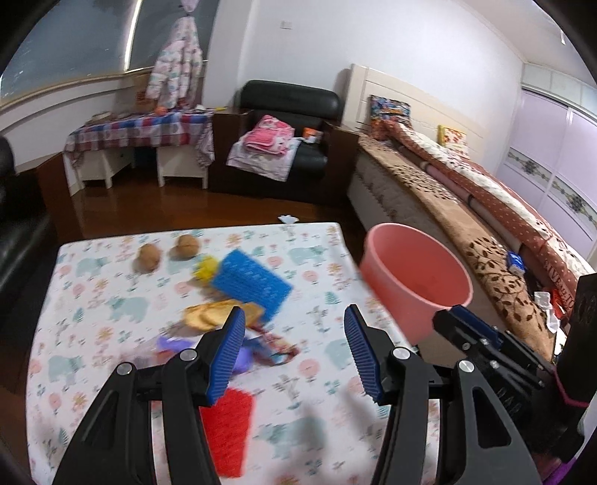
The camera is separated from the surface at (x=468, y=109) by 1554 millimetres.
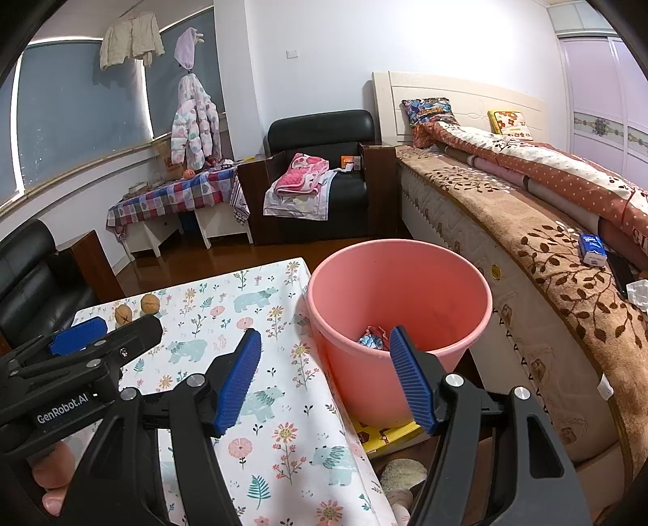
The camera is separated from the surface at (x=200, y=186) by 1375 millimetres.
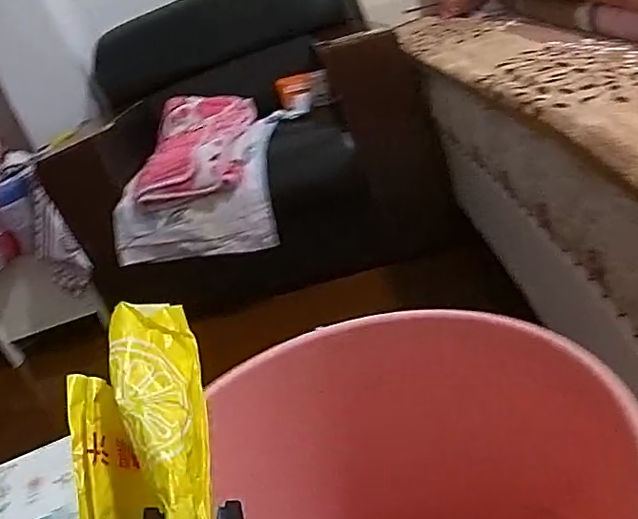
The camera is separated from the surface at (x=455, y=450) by 309 millimetres.
